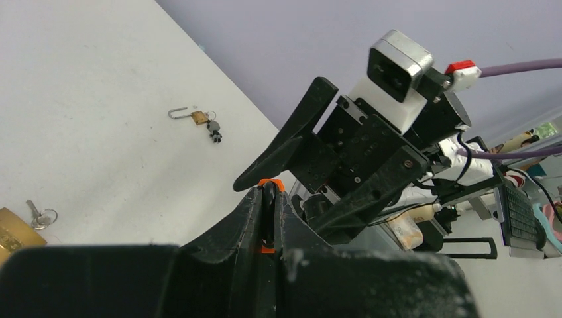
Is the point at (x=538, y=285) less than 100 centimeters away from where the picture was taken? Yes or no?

No.

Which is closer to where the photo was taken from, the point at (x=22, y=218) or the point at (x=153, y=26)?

point at (x=22, y=218)

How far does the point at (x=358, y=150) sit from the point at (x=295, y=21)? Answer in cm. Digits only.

58.0

